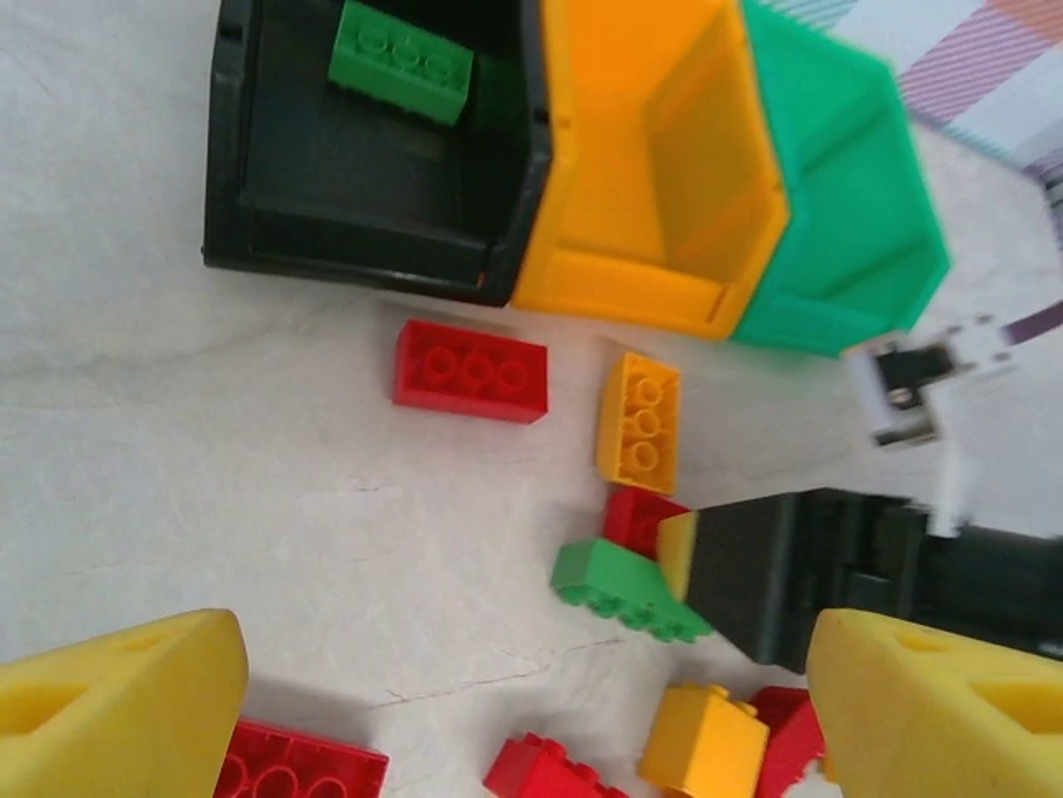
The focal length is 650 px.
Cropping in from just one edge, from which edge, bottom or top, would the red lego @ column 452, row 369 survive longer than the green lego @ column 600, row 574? Bottom.
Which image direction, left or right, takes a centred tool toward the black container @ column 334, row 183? Left.
